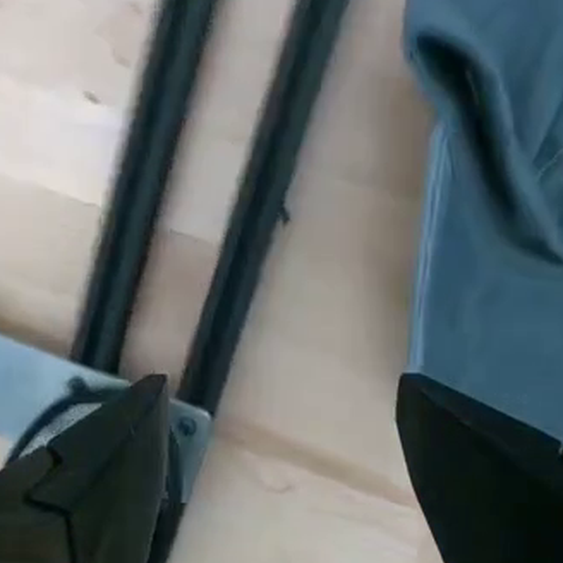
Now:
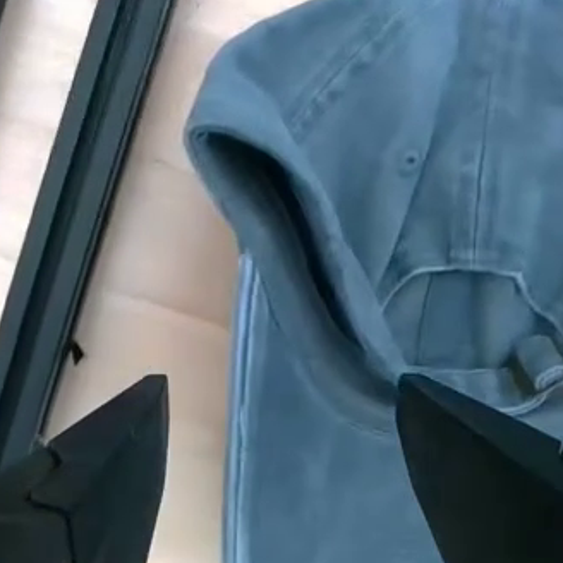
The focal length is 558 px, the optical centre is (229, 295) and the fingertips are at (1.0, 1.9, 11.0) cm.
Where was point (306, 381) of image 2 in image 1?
[476, 230]
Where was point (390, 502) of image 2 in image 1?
[534, 329]
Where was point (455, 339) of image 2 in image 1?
out of view
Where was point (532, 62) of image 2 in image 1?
out of view
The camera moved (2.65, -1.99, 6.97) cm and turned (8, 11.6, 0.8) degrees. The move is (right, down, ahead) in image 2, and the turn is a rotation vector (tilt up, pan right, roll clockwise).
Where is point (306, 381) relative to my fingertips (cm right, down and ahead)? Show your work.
Same point in image 1: (476, 230)
Lens distortion: small
Corrected for the turn = (476, 230) rotated by (-8, -11.6, -0.8) degrees = (349, 308)
Shift in y = 308 − 381 = -73 px
Pixels from centre = 308 − 295 = 13 px
Depth = (focal length × move down − pixels from centre × move ahead) / shift = (558 × (-1.99) − 13 × 6.97) / (-73) = (-1110.42 − 90.61) / (-73) = -1201.03 / (-73) = 16.5 cm
Right of the camera = (x − centre x) × depth / focal length = (306 − 229) × 16.5 / 558 = 2.3 cm
Down from the camera = (y − centre y) × depth / focal length = (381 − 295) × 16.5 / 558 = 2.5 cm
From the fingertips = (right, down, depth) − fingertips = (2.3, 2.5, 16.5) − (1.0, 1.9, 11.0) = (1.3, 0.6, 5.5) cm
Would the fingertips close on that exact spot? no
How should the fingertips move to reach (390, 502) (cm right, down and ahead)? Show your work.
Same point in image 1: (534, 329)
Lens distortion: small
Corrected for the turn = (534, 329) rotated by (-8, -11.6, -0.8) degrees = (405, 399)
Shift in y = 399 − 502 = -103 px
Pixels from centre = 399 − 295 = 104 px
Depth = (focal length × move down − pixels from centre × move ahead) / shift = (558 × (-1.99) − 104 × 6.97) / (-103) = (-1110.42 − 724.88) / (-103) = -1835.3 / (-103) = 17.8 cm
Right of the camera = (x − centre x) × depth / focal length = (390 − 229) × 17.8 / 558 = 5.1 cm
Down from the camera = (y − centre y) × depth / focal length = (502 − 295) × 17.8 / 558 = 6.6 cm
From the fingertips = (right, down, depth) − fingertips = (5.1, 6.6, 17.8) − (1.0, 1.9, 11.0) = (4.1, 4.7, 6.8) cm
Would the fingertips close on that exact spot? no
